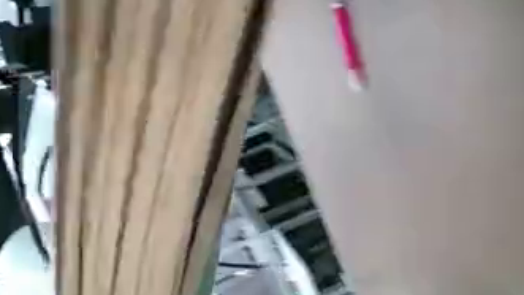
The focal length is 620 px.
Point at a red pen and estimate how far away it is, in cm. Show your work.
Pixel: (342, 16)
Endpoints: (339, 0), (360, 89)
Size in pixels = √((360 − 339)² + (89 − 0)²) = 91 px
Actual size ≈ 13.0 cm
Depth = focal length × actual size ÷ size in pixels = 620 × 13.0 ÷ 91 = 88.6 cm
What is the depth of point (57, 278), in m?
0.093
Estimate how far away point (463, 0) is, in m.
0.515
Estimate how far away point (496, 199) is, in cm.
60.3
